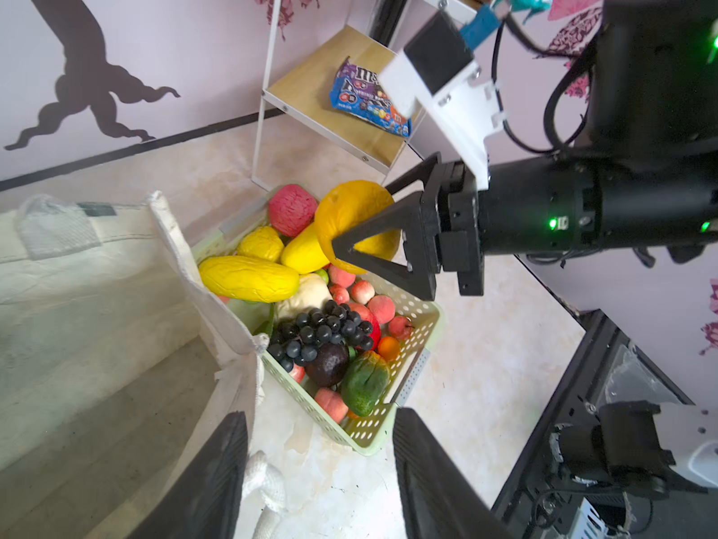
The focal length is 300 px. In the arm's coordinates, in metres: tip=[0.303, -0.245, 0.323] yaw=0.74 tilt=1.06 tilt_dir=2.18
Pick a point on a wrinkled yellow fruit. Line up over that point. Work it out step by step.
Wrinkled yellow fruit: pixel (242, 277)
Spot straight below the gripper: (252, 457)
Error right in the picture ≈ -0.035 m
Error up in the picture ≈ 0.168 m
Picture right, in the arm's axes = (cos(yaw), sin(yaw)) = (cos(0.74), sin(0.74)) = (0.738, 0.674)
Picture up, in the arm's axes = (-sin(yaw), cos(yaw)) = (-0.674, 0.738)
Move = error right * picture right + error up * picture up = -0.035 * (0.738, 0.674) + 0.168 * (-0.674, 0.738) = (-0.139, 0.100) m
New position = tip + move = (0.303, -0.245) + (-0.139, 0.100) = (0.164, -0.145) m
Distance to move = sqrt((-0.139)^2 + 0.100^2) = 0.171 m
Already lined up (within 0.02 m)? 0.171 >= 0.02, so no
